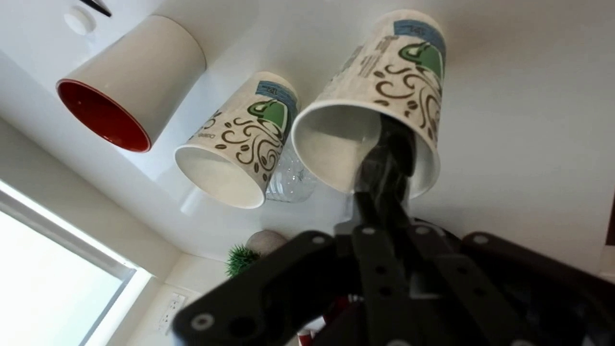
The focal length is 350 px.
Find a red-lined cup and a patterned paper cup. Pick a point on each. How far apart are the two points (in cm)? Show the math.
Red-lined cup: pixel (122, 92), depth ≈ 28.2 cm
Patterned paper cup: pixel (244, 143), depth ≈ 28.4 cm
Difference in the image plane ≈ 10.5 cm
Depth difference = 28.4 − 28.2 = 0.2 cm
Straight-line distance = √(difference in the image plane² + depth difference²) = √(10.5² + 0.2²) = 10.5 cm
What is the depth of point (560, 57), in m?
0.229
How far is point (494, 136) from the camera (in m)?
0.298
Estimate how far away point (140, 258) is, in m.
0.969
